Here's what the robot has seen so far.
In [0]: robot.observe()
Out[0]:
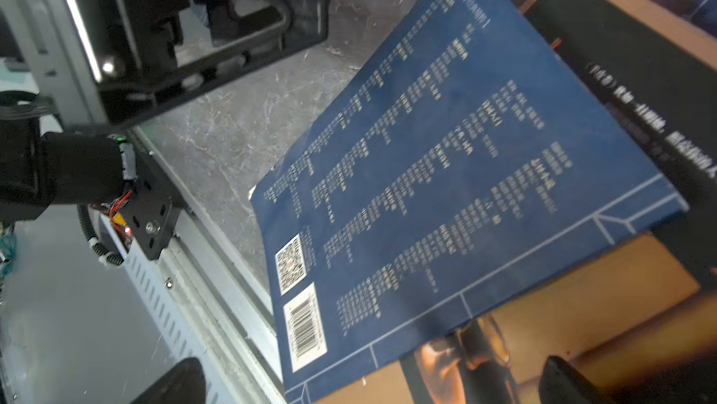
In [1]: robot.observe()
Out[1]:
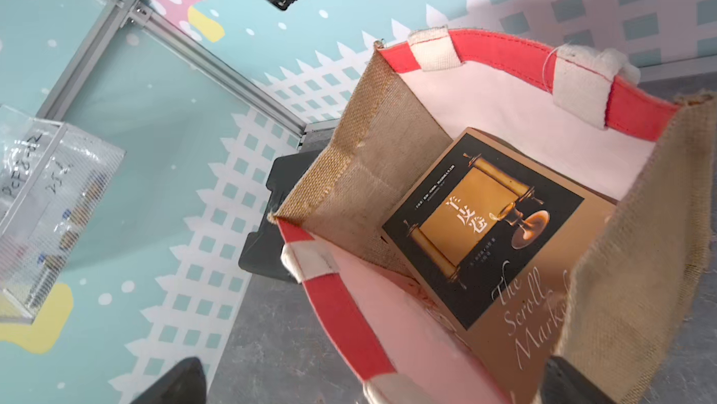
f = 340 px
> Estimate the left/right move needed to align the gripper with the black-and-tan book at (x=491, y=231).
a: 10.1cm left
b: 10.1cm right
b
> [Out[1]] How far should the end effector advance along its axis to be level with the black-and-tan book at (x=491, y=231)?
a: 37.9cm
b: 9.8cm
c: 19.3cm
c
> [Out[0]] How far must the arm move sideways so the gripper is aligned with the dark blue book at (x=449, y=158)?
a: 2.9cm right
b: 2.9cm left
a
